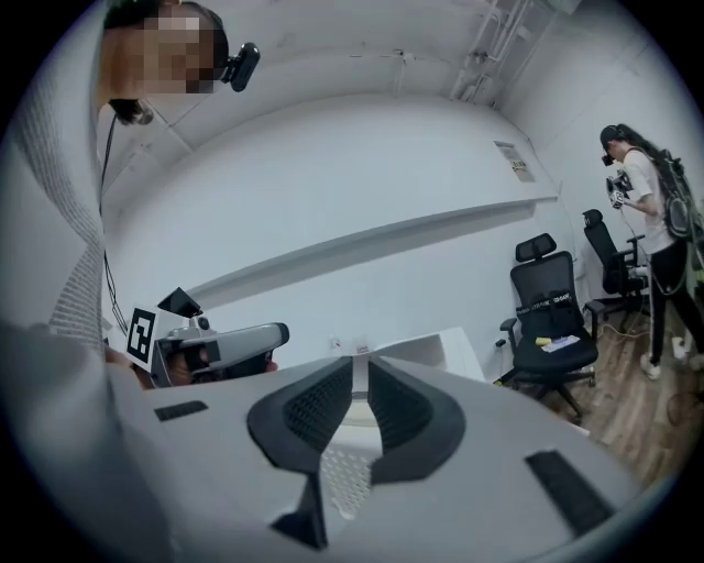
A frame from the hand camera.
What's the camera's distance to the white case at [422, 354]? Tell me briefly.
The depth of the white case at [422, 354] is 0.209 meters.
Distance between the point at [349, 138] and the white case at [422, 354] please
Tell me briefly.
The distance separating the point at [349, 138] and the white case at [422, 354] is roughly 1.590 meters.
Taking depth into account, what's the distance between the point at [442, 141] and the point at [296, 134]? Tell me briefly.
The point at [296, 134] lies at a distance from the point at [442, 141] of about 1.339 meters.
